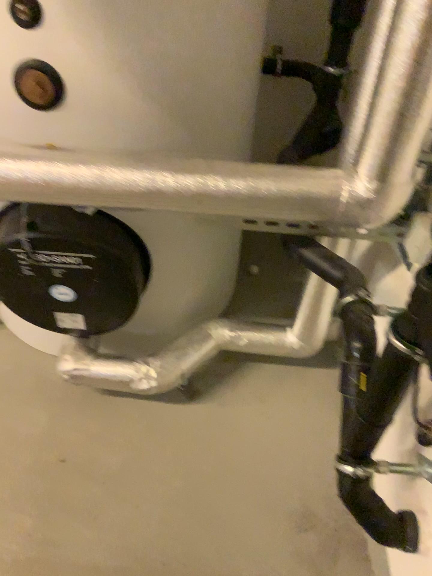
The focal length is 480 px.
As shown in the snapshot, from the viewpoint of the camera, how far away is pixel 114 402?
1477 mm

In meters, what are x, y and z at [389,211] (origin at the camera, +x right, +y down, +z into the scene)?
(0.34, -0.14, 0.94)

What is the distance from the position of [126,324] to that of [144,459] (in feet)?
1.34

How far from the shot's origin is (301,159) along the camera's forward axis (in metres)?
1.62

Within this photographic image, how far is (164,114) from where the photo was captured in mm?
1099

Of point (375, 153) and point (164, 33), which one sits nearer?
point (375, 153)

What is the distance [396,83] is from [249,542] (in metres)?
1.09

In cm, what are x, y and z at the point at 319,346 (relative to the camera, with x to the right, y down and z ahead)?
(35, 22, 163)

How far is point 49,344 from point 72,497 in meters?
0.45

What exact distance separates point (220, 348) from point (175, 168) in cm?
74

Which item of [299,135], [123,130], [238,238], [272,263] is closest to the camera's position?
[123,130]

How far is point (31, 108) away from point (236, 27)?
1.62 feet

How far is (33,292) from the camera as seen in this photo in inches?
50.8

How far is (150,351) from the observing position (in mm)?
1559

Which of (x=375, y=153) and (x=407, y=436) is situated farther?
(x=407, y=436)

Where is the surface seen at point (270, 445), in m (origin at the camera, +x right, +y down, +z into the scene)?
(0.16, 0.48, 1.40)

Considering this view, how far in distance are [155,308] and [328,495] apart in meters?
0.74

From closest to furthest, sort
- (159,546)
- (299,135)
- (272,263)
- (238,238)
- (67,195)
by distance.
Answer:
1. (67,195)
2. (159,546)
3. (299,135)
4. (238,238)
5. (272,263)

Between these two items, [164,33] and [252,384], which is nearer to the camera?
[164,33]

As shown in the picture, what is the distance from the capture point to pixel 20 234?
112 cm

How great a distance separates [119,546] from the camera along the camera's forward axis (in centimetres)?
118

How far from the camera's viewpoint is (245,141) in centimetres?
134

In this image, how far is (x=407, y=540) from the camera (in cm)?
90
